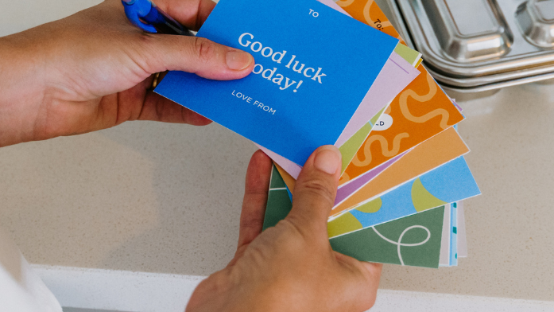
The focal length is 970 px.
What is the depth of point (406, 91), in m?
0.591
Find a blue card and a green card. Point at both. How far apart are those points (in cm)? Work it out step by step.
Blue card: pixel (284, 66), depth ≈ 58.8 cm
Green card: pixel (376, 238), depth ≈ 55.5 cm
Gap across the image ≈ 11.5 cm
Depth gap = 58.8 − 55.5 = 3.3 cm
Distance = √(gap across the image² + depth gap²) = √(11.5² + 3.3²) = 12.0 cm
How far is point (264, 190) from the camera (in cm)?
57.5
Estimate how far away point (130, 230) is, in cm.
58.7
